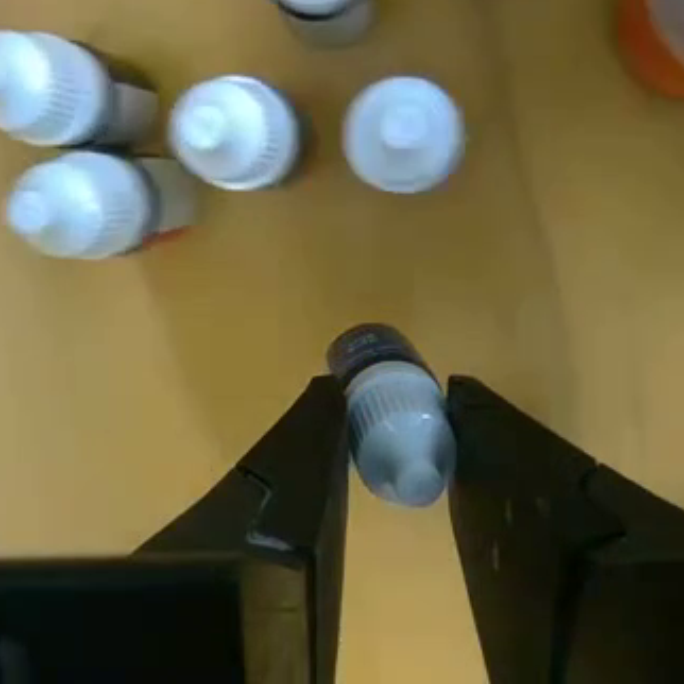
In this photo, which edge of the white cap at pixel (404, 124) faces toward the bottle at pixel (41, 88): right or left?
1) left
2) right
1) left
To guide a person at the camera from the white cap at pixel (404, 124) to the bottle at pixel (41, 88), do I say go left or right?
1) left
2) right
1) left
